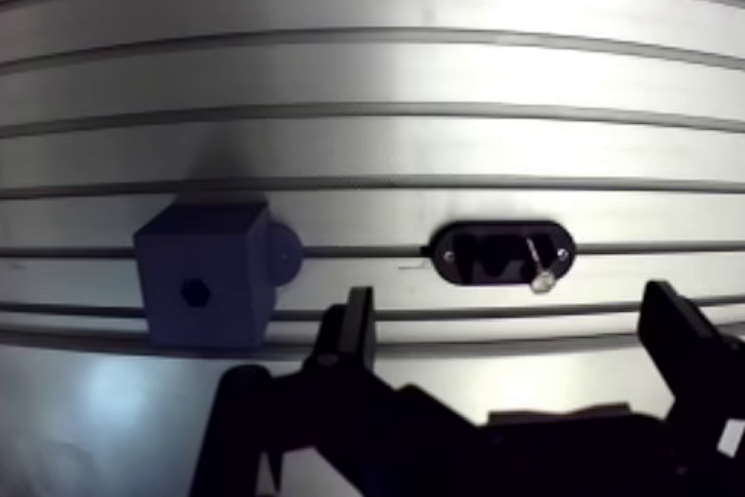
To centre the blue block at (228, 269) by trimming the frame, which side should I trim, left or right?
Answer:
right
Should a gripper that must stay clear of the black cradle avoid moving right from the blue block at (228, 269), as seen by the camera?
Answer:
yes
